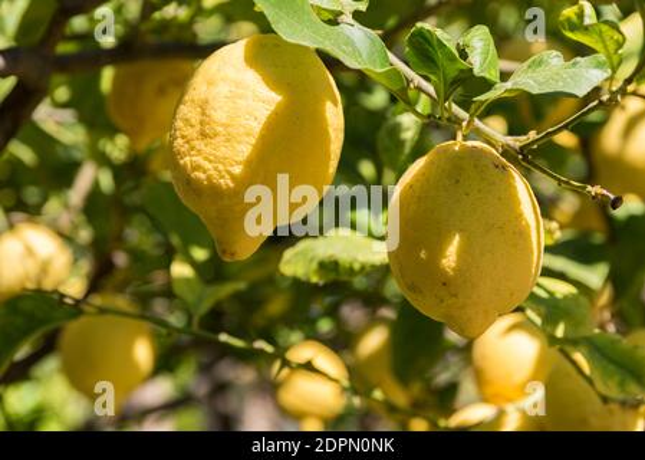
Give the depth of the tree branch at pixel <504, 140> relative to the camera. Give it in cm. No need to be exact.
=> ~72 cm
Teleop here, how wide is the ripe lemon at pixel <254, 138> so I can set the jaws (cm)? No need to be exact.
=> ~7 cm
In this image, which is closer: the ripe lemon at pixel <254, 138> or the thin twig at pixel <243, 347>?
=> the ripe lemon
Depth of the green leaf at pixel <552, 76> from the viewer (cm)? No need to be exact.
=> ~68 cm
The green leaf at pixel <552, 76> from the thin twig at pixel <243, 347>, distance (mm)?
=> ~299 mm
